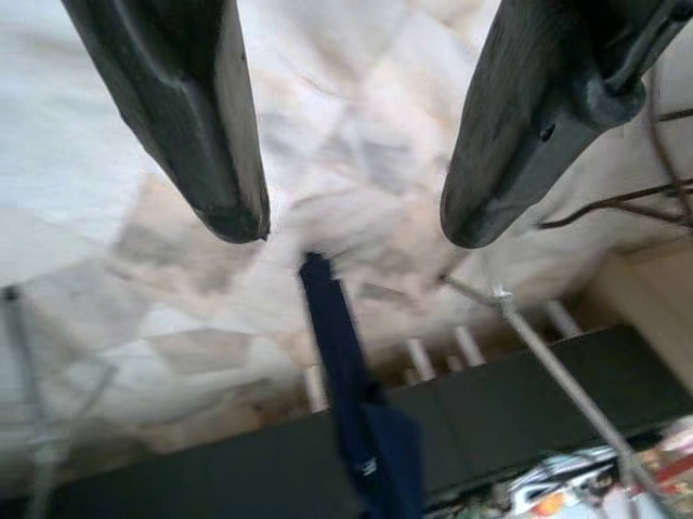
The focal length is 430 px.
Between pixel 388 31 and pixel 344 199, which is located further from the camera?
pixel 344 199

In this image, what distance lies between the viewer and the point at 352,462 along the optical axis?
81.6 cm

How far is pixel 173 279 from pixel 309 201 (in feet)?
1.23

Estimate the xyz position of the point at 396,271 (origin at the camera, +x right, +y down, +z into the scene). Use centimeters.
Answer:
(14.3, 2.1, 124.7)

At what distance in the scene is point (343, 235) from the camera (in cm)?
107.4

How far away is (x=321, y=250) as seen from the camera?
109.3cm

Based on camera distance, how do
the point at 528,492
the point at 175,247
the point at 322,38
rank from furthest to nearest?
1. the point at 528,492
2. the point at 175,247
3. the point at 322,38

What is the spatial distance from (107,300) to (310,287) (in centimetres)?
47.9

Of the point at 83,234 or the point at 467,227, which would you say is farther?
the point at 83,234

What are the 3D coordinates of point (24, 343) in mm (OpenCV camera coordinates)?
(-682, 168, 913)

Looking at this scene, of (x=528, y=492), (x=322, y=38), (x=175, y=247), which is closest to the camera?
(x=322, y=38)

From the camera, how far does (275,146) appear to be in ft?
2.78

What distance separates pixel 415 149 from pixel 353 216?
21.2cm

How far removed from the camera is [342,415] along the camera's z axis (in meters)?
0.86

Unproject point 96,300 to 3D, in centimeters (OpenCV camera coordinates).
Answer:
(-58.5, 8.4, 101.1)

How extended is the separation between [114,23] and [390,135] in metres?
0.85

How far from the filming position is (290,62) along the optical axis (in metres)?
0.75

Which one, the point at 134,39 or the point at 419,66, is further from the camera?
the point at 419,66

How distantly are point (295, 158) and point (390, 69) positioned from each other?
0.25 metres

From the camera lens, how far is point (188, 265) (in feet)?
3.31

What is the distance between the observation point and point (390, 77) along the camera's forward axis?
2.670 ft

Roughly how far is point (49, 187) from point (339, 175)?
558 mm

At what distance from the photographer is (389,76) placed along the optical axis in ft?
2.66
